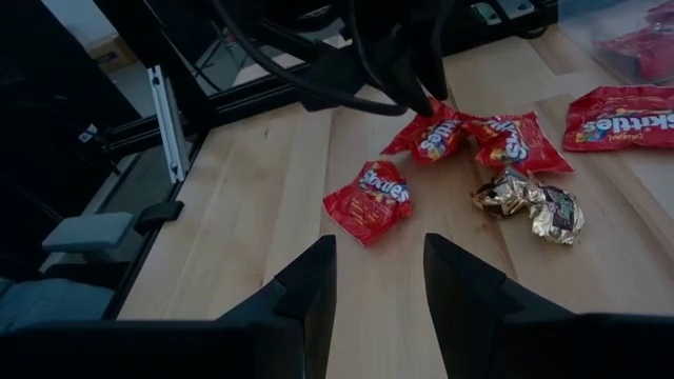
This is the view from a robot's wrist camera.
Looking at this photo, which side of the gold-and-dark wrapper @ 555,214 holds the red candy packet @ 365,206, right or left? Left
To line the gold-and-dark wrapper up vertically with the red candy packet @ 365,206 in the picture, must the gold-and-dark wrapper slide to the right? No
